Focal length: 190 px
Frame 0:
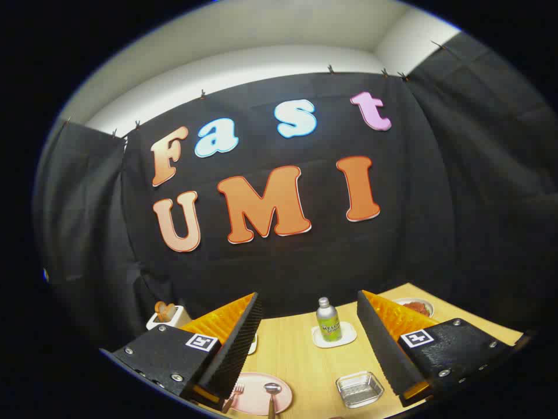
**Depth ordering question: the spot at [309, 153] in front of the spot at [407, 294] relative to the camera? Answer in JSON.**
{"answer": false}

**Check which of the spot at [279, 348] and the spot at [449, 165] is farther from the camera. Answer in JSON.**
{"answer": "spot at [449, 165]"}

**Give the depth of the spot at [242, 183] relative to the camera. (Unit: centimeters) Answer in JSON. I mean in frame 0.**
{"answer_cm": 81.0}

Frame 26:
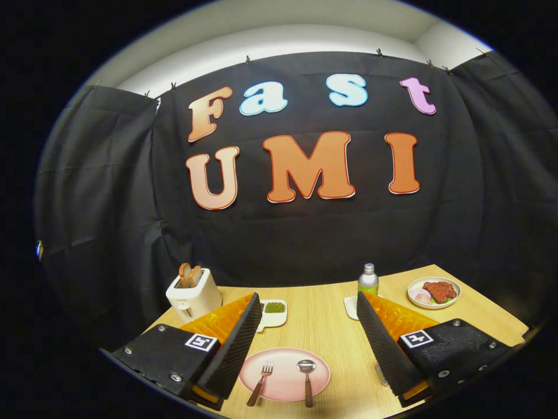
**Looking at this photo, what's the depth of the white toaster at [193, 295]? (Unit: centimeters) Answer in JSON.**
{"answer_cm": 44.2}

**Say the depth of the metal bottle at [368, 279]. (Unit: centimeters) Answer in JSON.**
{"answer_cm": 43.2}

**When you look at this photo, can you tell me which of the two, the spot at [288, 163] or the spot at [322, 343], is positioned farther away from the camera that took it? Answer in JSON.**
{"answer": "spot at [288, 163]"}

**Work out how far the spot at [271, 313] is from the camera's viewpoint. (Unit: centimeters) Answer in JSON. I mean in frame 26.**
{"answer_cm": 51.8}

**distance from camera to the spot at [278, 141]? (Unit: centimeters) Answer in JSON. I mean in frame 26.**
{"answer_cm": 76.5}

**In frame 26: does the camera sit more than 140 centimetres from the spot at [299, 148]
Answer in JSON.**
{"answer": false}

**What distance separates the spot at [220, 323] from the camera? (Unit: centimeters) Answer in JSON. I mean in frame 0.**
{"answer_cm": 9.3}

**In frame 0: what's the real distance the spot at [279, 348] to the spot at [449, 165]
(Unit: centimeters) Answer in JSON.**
{"answer_cm": 121.5}

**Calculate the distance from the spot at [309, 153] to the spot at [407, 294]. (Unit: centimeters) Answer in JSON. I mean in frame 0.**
{"answer_cm": 80.6}

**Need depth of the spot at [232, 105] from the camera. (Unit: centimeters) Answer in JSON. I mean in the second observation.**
{"answer_cm": 80.2}

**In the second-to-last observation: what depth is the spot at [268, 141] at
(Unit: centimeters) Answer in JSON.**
{"answer_cm": 83.1}

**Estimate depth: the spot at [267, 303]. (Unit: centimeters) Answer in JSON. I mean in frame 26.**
{"answer_cm": 58.3}

